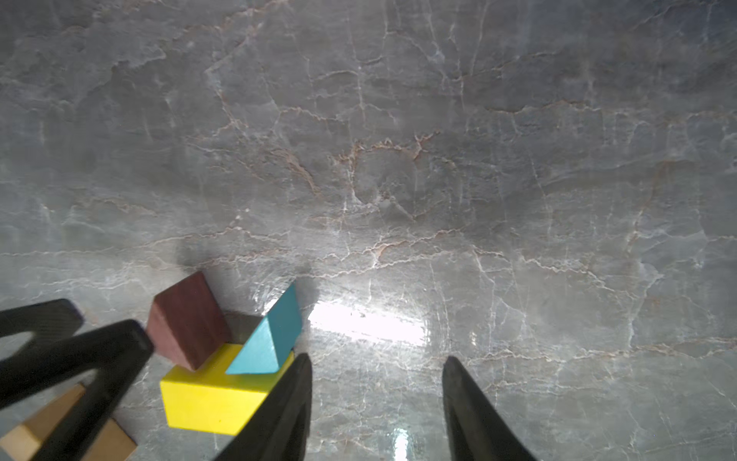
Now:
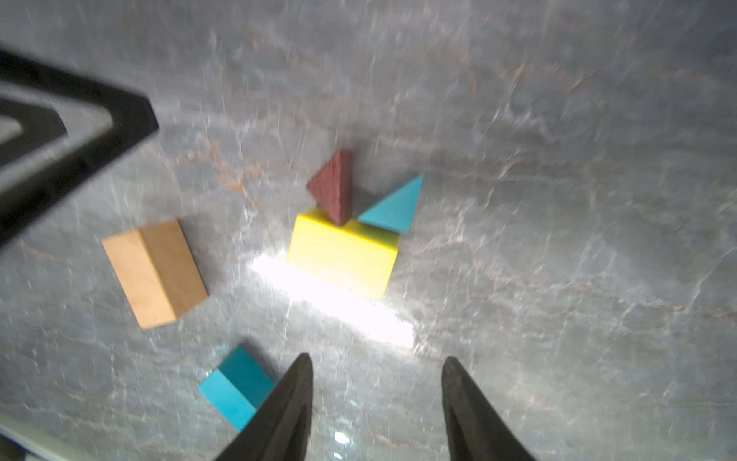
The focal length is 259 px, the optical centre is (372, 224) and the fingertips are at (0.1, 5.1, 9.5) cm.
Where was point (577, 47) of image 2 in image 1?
[403, 114]
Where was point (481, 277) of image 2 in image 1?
[392, 370]
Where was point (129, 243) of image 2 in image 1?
out of view
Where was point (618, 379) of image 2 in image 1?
[574, 438]
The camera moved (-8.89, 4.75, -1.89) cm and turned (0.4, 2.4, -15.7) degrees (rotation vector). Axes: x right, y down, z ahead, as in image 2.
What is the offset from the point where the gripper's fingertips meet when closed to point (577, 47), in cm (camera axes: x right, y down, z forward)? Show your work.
Same point in image 1: (403, 114)
Lens distortion: small
Without the rotation = (403, 114) rotated by (-0.4, -2.4, 15.7) degrees = (420, 128)
Disparity in x = 420 - 577 = -157 px
Pixels from centre = 420 - 372 = 48 px
Depth = (focal length * move right - pixels from centre * move ahead) / disparity = (259 * (-8.89) - 48 * (-1.89)) / (-157) = (-2302.51 - (-90.72)) / (-157) = -2211.79 / (-157) = 14.1 cm
Right of the camera: about 11.2 cm
Down from the camera: about -9.0 cm
From the fingertips = (right, down, depth) - fingertips = (11.2, -9.0, 14.1) - (0.1, 5.1, 9.5) = (11.1, -14.1, 4.6) cm
Between the fingers? no
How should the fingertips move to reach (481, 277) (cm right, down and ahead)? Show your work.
Same point in image 1: (392, 370)
Lens distortion: small
Without the rotation = (392, 370) rotated by (-0.4, -2.4, 15.7) degrees = (341, 371)
Disparity in x = 341 - 481 = -140 px
Pixels from centre = 341 - 372 = -31 px
Depth = (focal length * move right - pixels from centre * move ahead) / disparity = (259 * (-8.89) - (-31) * (-1.89)) / (-140) = (-2302.51 - 58.59) / (-140) = -2361.1 / (-140) = 16.9 cm
Right of the camera: about 7.1 cm
Down from the camera: about 3.3 cm
From the fingertips = (right, down, depth) - fingertips = (7.1, 3.3, 16.9) - (0.1, 5.1, 9.5) = (7.0, -1.8, 7.4) cm
Between the fingers? no
